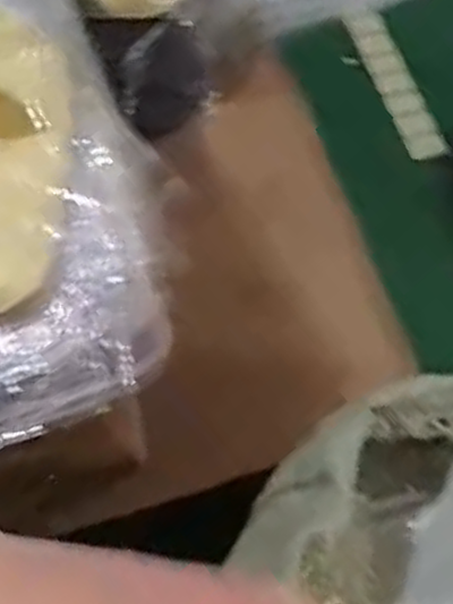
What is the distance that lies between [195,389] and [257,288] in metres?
0.112

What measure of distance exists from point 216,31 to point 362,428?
0.539 meters

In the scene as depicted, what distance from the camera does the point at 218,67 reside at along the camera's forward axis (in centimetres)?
99.2

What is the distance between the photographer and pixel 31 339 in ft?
1.902

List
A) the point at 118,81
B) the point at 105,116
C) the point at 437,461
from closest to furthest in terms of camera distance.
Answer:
the point at 105,116 → the point at 437,461 → the point at 118,81

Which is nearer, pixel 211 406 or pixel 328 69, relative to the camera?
pixel 211 406

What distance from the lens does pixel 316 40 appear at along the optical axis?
3.318ft

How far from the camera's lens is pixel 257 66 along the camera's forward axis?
101.1 centimetres

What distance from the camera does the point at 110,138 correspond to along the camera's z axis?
637mm

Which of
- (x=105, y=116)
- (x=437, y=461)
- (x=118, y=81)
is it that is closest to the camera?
(x=105, y=116)

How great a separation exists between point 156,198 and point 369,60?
45.7 centimetres

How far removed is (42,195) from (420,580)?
41.8 cm

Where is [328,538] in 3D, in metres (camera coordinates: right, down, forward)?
(0.080, 0.181, 0.676)

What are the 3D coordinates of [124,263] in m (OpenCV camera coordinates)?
(-0.070, -0.028, 0.606)

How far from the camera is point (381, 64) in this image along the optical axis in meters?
0.998

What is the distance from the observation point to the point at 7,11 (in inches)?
25.11

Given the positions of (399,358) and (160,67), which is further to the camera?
(160,67)

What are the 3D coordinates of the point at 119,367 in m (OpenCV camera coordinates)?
(-0.067, 0.041, 0.559)

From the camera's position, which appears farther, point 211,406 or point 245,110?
point 245,110

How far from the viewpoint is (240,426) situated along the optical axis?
0.825m

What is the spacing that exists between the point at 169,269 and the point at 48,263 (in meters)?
0.087

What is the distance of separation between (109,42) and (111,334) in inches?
18.16

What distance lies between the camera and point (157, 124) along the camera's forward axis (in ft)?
3.151
